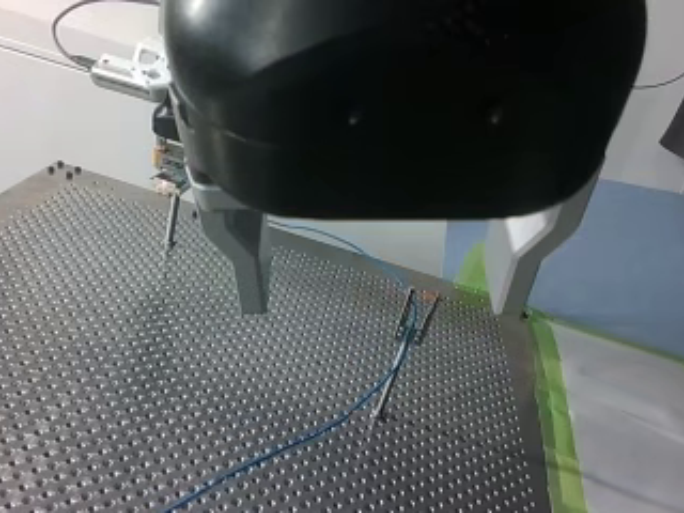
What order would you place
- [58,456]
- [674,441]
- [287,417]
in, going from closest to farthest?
1. [58,456]
2. [287,417]
3. [674,441]

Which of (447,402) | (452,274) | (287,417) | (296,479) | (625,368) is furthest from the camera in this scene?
(452,274)

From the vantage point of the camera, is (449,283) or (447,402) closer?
(447,402)

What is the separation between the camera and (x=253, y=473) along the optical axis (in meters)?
0.613

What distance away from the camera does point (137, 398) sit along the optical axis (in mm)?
656

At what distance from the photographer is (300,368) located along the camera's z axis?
0.774 m

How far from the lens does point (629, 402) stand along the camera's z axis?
92.3 cm

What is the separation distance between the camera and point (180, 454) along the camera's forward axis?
0.607 meters

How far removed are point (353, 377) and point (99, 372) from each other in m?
0.293

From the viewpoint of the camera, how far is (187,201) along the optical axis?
1.091m

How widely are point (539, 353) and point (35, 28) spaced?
1416 mm

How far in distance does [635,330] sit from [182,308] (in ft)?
2.629

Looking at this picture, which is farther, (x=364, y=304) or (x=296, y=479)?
(x=364, y=304)

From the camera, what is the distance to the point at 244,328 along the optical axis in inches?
32.15

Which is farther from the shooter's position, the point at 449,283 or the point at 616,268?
the point at 616,268

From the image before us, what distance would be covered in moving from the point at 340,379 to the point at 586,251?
0.729 m

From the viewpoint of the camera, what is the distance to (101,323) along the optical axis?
2.449ft

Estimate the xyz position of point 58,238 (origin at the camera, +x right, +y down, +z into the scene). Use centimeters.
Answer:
(-38.6, -2.5, 88.2)

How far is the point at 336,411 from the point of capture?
0.724 meters

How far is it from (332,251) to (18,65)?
3.080 feet

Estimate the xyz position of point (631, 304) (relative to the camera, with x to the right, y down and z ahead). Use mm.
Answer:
(532, 89, 1206)

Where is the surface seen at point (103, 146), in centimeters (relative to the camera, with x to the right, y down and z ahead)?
(-57.0, -26.3, 155.5)

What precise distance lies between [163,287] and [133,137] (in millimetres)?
804
